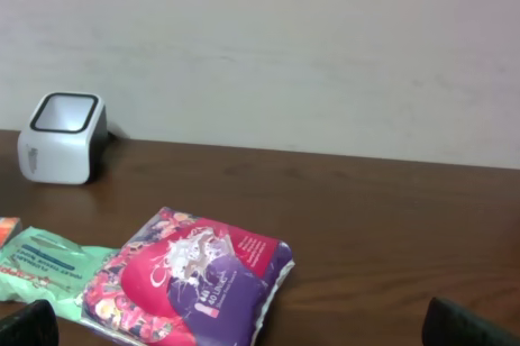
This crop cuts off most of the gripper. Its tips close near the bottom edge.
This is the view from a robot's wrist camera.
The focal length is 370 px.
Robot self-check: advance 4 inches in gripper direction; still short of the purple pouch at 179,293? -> Yes.
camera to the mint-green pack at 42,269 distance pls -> About 11.6 inches.
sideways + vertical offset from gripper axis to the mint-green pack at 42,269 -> 6.2 inches to the left and 4.0 inches down.
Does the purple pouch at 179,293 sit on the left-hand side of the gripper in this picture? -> Yes.
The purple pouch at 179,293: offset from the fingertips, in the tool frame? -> 1.5 inches to the left, 3.5 inches down and 4.9 inches forward.
